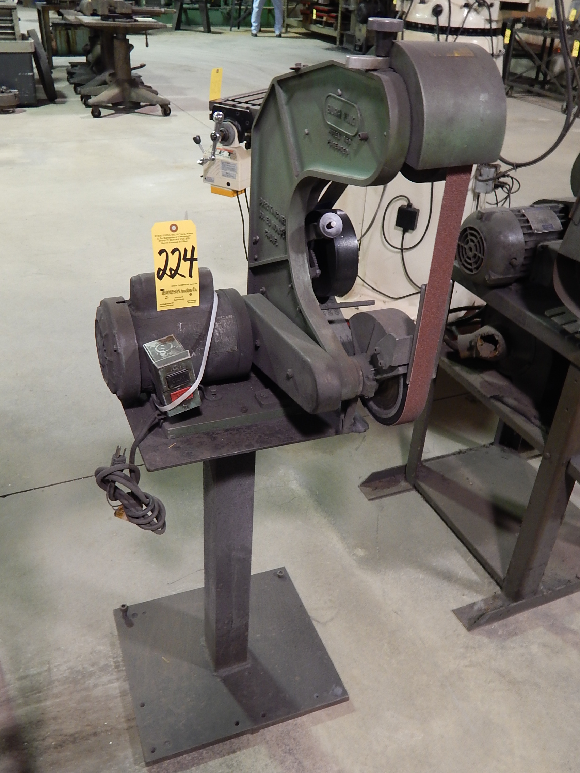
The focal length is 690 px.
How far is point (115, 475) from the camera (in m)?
1.141
